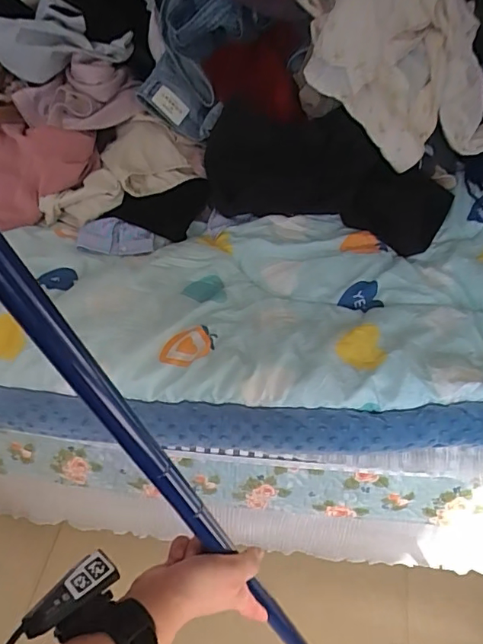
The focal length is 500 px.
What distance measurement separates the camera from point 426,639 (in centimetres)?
120.5

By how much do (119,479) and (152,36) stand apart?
3.088 feet

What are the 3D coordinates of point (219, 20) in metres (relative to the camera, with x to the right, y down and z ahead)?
(-0.039, -0.528, 0.875)

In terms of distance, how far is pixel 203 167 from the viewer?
996 mm

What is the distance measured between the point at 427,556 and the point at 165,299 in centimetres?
65.5

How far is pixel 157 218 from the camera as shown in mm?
984

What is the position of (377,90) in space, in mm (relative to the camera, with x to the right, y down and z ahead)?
(237, -404, 869)

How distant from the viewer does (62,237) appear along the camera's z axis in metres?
0.925

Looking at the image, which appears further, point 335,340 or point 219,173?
point 219,173

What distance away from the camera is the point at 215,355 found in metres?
0.765

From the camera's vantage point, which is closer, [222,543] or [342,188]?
[222,543]

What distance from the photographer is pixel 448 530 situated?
81.4 cm

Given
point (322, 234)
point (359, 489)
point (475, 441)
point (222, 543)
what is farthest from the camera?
point (322, 234)

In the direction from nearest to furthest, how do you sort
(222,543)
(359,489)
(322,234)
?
1. (222,543)
2. (359,489)
3. (322,234)

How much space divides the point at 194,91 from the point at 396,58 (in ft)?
1.300

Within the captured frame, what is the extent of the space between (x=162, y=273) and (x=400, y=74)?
54.3cm

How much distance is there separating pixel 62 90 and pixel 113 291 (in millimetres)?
457

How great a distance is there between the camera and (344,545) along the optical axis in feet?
3.054

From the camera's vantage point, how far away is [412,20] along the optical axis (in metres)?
0.838

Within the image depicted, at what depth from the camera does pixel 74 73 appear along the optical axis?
3.206 ft

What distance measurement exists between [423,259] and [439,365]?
0.270m

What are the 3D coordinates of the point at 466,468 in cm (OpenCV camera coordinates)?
(32.7, 21.3, 72.4)

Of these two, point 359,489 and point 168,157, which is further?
point 168,157
